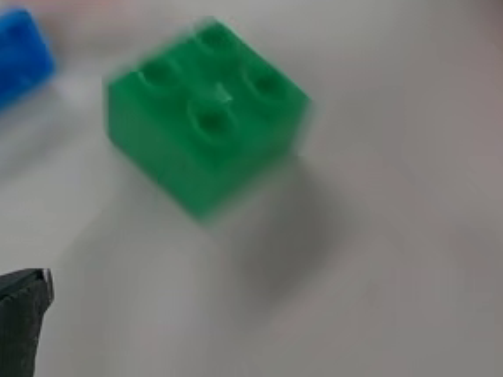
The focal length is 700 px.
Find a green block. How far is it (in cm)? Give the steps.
Pixel: (205, 113)
Opposite edges: (145, 171), (259, 56)
Size in pixels = √((259 - 145)² + (171 - 56)²) = 162 px
Real size ≈ 3.8 cm
Distance from the camera = focal length · real size / size in pixels = 700 · 3.8 / 162 = 16.4 cm
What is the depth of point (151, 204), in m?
0.17
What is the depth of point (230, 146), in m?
0.15
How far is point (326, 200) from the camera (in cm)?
17.7
